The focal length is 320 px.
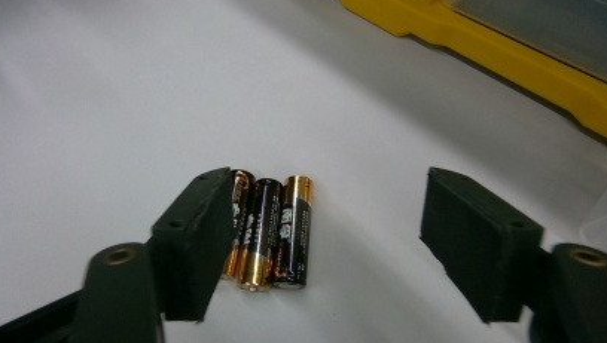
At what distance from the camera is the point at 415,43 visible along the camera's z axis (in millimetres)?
212

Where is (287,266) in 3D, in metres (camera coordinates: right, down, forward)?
(-0.006, 0.039, 0.131)

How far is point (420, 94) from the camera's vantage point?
7.48 inches

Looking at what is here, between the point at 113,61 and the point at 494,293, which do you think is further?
the point at 113,61

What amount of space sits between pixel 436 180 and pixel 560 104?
0.427 feet

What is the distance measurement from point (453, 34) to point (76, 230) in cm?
22.6

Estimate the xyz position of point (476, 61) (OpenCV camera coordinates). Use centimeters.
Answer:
(10.2, -6.5, 19.0)

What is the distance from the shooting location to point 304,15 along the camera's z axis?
230 mm

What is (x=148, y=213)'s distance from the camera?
15.5 centimetres

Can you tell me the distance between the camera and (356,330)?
5.06 inches

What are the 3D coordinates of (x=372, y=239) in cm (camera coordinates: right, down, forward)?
(3.1, 3.1, 14.7)

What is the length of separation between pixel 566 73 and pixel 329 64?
0.407 feet

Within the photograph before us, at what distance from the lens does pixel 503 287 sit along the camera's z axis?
70 mm

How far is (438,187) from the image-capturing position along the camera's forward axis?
92 millimetres

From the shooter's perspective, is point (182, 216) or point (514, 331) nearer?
point (182, 216)

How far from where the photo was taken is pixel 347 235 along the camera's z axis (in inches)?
5.83

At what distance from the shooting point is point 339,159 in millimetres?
169

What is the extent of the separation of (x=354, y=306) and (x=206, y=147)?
109 mm

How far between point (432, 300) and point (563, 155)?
107mm

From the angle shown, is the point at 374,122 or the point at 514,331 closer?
the point at 514,331

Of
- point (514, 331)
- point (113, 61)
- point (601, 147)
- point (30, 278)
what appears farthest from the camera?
point (113, 61)

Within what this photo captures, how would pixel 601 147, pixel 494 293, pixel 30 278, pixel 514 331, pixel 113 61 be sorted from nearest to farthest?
1. pixel 494 293
2. pixel 514 331
3. pixel 30 278
4. pixel 601 147
5. pixel 113 61

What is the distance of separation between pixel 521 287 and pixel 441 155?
10.8 cm
